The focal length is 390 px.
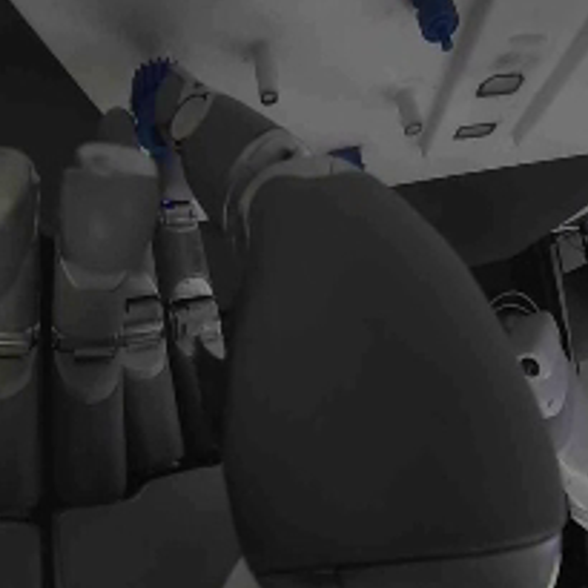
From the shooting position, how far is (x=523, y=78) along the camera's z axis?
0.512 ft

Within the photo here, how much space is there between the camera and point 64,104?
14.1 cm

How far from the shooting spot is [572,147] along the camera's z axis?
0.244 meters

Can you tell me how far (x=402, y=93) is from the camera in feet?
0.561

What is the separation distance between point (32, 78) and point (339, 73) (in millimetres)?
130

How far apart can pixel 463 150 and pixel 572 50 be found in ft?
0.274

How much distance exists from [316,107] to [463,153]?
0.107m

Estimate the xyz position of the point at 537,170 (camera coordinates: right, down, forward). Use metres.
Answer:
(0.211, -0.078, 0.288)

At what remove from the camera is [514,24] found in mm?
123

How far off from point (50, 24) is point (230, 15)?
0.208ft

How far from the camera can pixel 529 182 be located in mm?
310

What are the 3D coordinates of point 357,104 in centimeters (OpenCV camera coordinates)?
(3.2, -7.3, 17.7)

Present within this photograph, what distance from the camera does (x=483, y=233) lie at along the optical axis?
1.459ft

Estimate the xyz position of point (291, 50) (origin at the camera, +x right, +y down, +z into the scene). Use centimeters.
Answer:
(0.0, -7.6, 13.7)

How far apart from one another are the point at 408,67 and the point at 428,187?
14.5 cm

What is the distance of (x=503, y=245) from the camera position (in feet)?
1.742

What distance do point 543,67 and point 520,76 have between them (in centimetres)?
1.4

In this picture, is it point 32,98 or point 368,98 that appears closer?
point 32,98

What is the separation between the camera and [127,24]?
109mm
